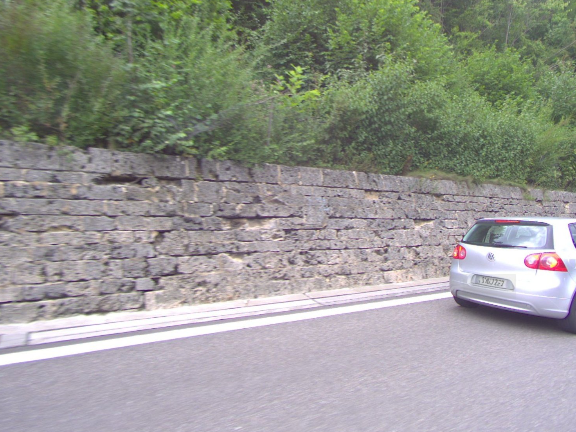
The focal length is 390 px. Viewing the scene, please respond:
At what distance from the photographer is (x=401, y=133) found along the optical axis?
8802 millimetres

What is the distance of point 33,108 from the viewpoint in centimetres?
534

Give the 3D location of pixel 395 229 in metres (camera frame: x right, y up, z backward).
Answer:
(2.31, -0.29, -8.29)

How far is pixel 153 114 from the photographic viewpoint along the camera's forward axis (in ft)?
20.0

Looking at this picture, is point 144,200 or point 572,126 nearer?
point 144,200

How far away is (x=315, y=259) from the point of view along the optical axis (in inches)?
281

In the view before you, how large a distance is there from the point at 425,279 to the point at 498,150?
8.03 m

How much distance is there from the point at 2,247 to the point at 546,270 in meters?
6.65

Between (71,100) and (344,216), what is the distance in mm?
5026

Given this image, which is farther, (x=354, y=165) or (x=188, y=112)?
(x=354, y=165)

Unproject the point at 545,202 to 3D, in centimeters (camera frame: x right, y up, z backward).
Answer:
(809, 41, -1214)

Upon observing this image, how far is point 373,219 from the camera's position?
807cm

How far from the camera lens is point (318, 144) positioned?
8126 mm

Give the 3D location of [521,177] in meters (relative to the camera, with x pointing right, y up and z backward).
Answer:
(7.50, 1.20, -12.39)

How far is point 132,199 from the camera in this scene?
5.67 metres

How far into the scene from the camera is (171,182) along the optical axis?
20.0 feet

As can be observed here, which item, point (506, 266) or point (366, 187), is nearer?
point (506, 266)

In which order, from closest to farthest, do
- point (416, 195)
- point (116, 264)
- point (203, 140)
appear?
point (116, 264)
point (203, 140)
point (416, 195)

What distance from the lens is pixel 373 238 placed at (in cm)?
798

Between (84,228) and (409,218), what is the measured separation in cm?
647

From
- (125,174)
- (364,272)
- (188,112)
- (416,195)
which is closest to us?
(125,174)

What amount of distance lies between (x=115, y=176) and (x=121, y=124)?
2.60 feet

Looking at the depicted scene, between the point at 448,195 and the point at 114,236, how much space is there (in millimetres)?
7702
